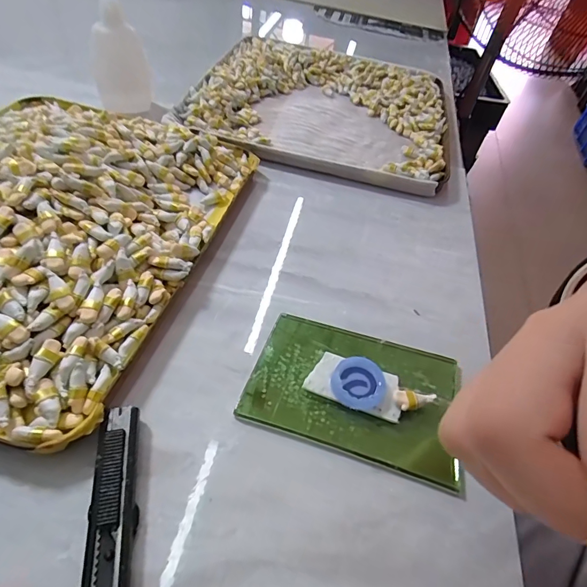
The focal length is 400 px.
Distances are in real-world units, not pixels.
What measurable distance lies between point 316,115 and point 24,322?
30.9 cm

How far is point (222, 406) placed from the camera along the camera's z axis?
0.190 m

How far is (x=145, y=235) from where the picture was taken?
0.730ft

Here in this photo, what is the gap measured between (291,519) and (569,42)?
77.8cm

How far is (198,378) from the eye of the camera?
0.198m

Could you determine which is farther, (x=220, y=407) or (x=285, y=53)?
(x=285, y=53)

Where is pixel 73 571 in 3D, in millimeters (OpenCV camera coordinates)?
(-79, 100, 143)

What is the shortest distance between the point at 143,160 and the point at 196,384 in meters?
0.163

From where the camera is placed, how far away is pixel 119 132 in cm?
27.5

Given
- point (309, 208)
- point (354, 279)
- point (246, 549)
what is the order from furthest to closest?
point (309, 208) → point (354, 279) → point (246, 549)

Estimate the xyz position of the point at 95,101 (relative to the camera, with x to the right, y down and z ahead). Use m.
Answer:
(-0.173, -0.167, 0.347)

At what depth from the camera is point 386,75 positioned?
44.2 centimetres

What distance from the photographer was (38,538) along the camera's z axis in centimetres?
14.8

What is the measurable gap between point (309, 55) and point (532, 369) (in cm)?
43.6

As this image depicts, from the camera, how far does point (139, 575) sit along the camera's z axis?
145mm

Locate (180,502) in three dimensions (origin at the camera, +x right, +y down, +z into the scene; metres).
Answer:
(-0.046, 0.085, 0.163)

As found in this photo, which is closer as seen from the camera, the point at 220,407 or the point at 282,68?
the point at 220,407

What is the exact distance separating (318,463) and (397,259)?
0.503 ft

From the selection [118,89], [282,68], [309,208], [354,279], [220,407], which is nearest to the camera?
[220,407]

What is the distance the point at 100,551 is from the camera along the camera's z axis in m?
0.141

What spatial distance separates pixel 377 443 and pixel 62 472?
0.442ft

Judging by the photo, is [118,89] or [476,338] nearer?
[476,338]

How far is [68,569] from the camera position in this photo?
0.143 m
